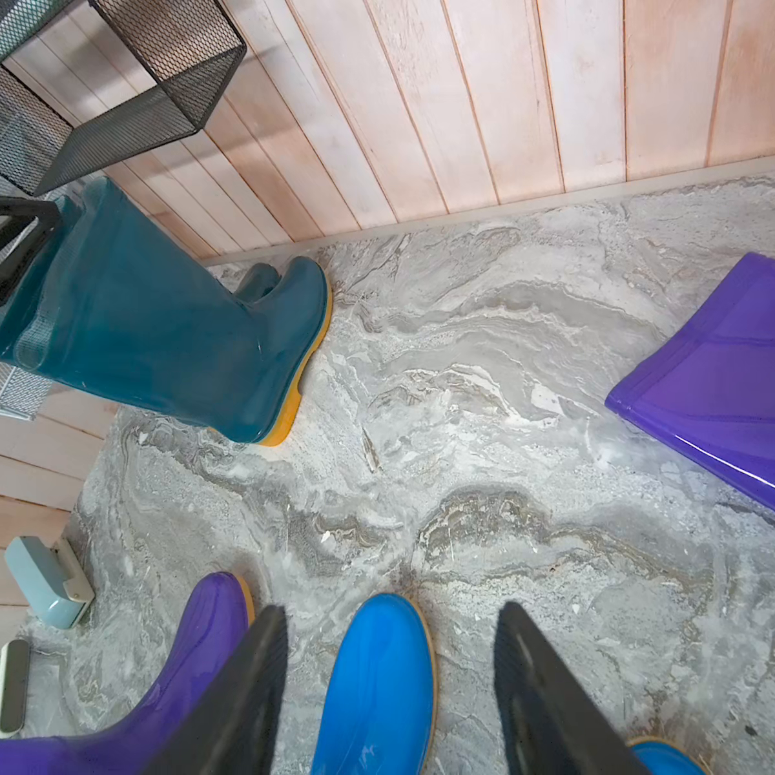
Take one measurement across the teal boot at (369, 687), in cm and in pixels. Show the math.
Actual size ≈ 8.8 cm
Opposite edges: (330, 680), (435, 701)
Apparent size = √((435 − 330)² + (701 − 680)²) = 107 px
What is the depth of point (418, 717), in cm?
31.7
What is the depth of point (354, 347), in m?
0.538
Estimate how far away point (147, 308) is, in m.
0.370
